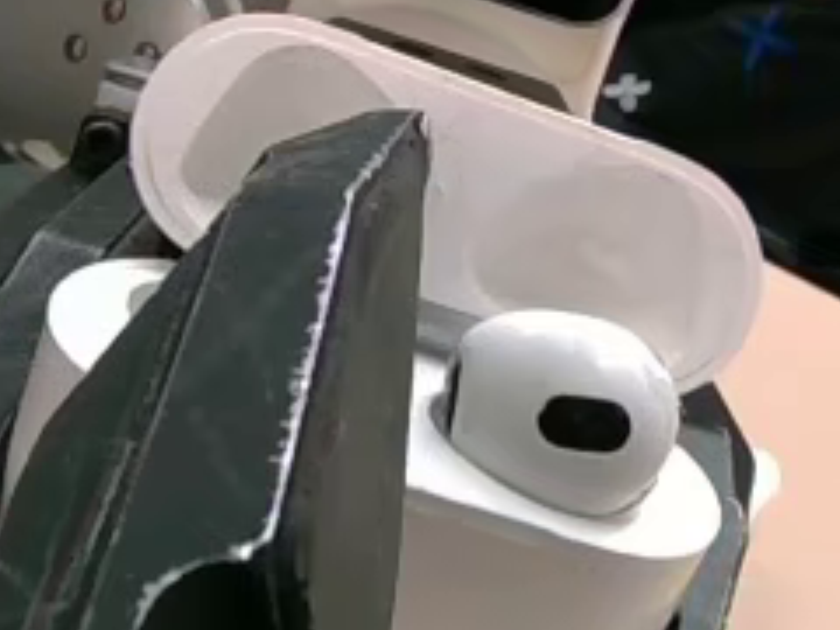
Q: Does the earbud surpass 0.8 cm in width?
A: yes
